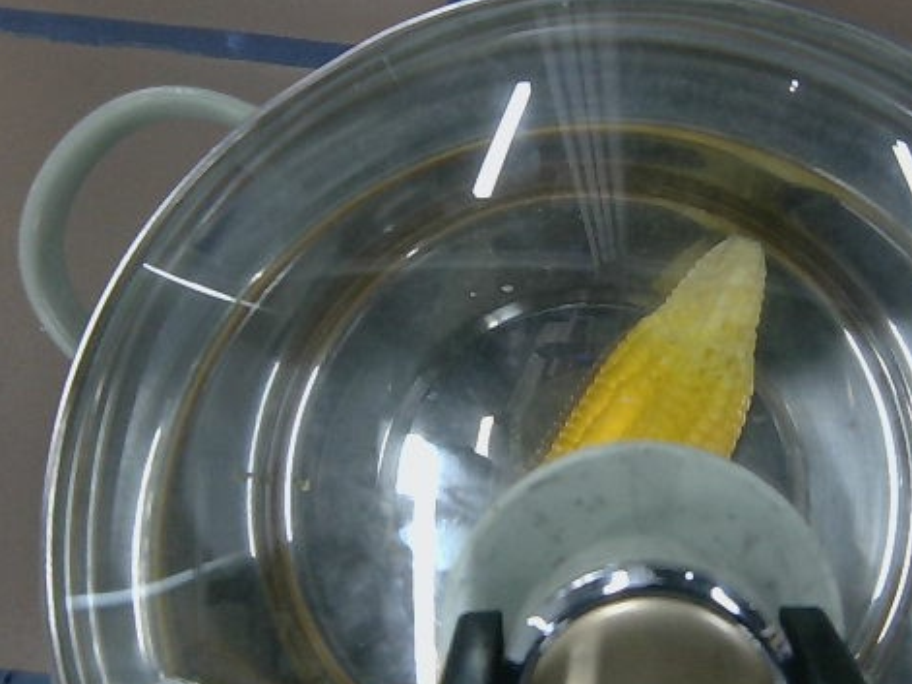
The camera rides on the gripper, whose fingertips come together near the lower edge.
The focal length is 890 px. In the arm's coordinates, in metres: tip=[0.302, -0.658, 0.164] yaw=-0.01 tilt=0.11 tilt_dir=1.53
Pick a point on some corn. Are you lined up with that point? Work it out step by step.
Corn: pixel (674, 382)
Spot straight below the gripper: (641, 663)
Error right in the picture ≈ 0.014 m
Error up in the picture ≈ 0.047 m
Picture right, in the arm's axes = (cos(yaw), sin(yaw)) = (cos(-0.01), sin(-0.01)) = (1.000, -0.010)
Picture up, in the arm's axes = (-sin(yaw), cos(yaw)) = (0.010, 1.000)
Move = error right × picture right + error up × picture up = 0.014 × (1.000, -0.010) + 0.047 × (0.010, 1.000) = (0.014, 0.047) m
Target = tip + move = (0.302, -0.658) + (0.014, 0.047) = (0.316, -0.611) m
Length of the move = √(0.014² + 0.047²) = 0.049 m
Lined up (within 0.02 m)? 0.049 ≥ 0.02, so no
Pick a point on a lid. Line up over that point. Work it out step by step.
Lid: pixel (357, 328)
Spot straight below the gripper: (641, 663)
Error right in the picture ≈ -0.072 m
Error up in the picture ≈ 0.063 m
Picture right, in the arm's axes = (cos(yaw), sin(yaw)) = (cos(-0.01), sin(-0.01)) = (1.000, -0.010)
Picture up, in the arm's axes = (-sin(yaw), cos(yaw)) = (0.010, 1.000)
Move = error right × picture right + error up × picture up = -0.072 × (1.000, -0.010) + 0.063 × (0.010, 1.000) = (-0.071, 0.064) m
Target = tip + move = (0.302, -0.658) + (-0.071, 0.064) = (0.231, -0.594) m
Length of the move = √((-0.071)² + 0.064²) = 0.096 m
Lined up before the move (within 0.02 m)? 0.096 ≥ 0.02, so no
